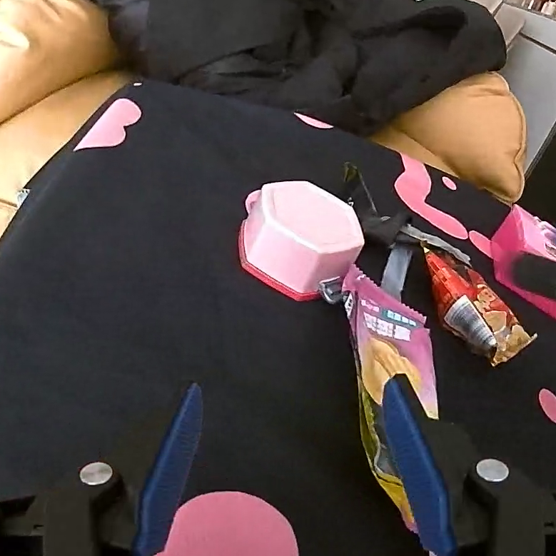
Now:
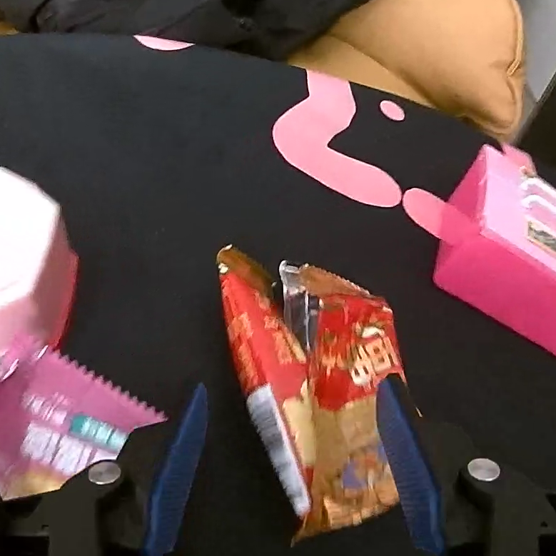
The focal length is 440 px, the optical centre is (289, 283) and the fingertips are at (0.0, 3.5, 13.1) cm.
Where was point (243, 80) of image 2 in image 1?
[368, 155]
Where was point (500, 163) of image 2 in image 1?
[525, 214]
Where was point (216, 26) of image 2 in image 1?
[346, 115]
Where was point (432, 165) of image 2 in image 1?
[479, 218]
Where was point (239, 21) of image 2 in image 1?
[357, 113]
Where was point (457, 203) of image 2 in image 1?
[497, 239]
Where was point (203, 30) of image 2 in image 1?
[339, 117]
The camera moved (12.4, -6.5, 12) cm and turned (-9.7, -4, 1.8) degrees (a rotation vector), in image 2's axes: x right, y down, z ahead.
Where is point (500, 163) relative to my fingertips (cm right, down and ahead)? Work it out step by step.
In image 1: (525, 214)
Lens distortion: too large to triangulate
Depth ~ 19.3 cm
Right of the camera ~ 10.4 cm
Down from the camera ~ -5.9 cm
From the fingertips = (right, down, depth) - fingertips = (10.4, -5.9, 19.3) - (0.0, 3.5, 13.1) = (10.4, -9.4, 6.2) cm
Between the fingers? no
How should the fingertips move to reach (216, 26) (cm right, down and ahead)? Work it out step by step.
In image 1: (346, 115)
Lens distortion: too large to triangulate
Depth ~ 25.2 cm
Right of the camera ~ -4.8 cm
Down from the camera ~ -17.1 cm
From the fingertips = (right, down, depth) - fingertips = (-4.8, -17.1, 25.2) - (0.0, 3.5, 13.1) = (-4.8, -20.6, 12.1) cm
Between the fingers? no
